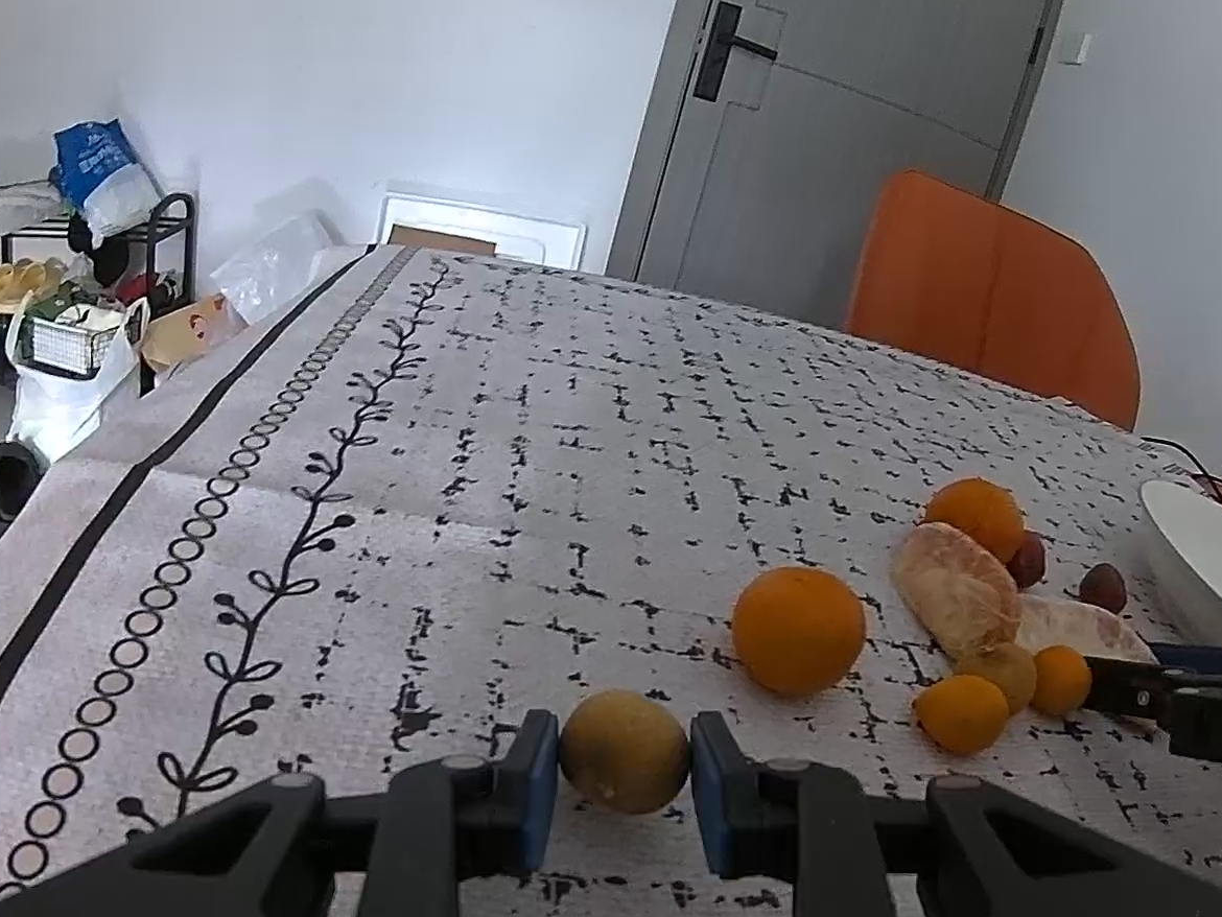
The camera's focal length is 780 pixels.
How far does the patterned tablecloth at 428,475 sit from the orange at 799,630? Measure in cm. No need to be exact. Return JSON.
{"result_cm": 14}
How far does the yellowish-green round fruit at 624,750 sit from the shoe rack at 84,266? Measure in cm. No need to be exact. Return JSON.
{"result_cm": 191}
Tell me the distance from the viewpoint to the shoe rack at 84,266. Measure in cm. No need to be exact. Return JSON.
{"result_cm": 139}
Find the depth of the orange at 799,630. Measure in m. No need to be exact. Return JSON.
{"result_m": 0.21}
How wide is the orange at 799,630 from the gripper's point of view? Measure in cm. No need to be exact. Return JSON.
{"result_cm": 4}
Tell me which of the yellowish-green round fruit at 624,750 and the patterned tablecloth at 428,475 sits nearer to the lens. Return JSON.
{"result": "yellowish-green round fruit"}
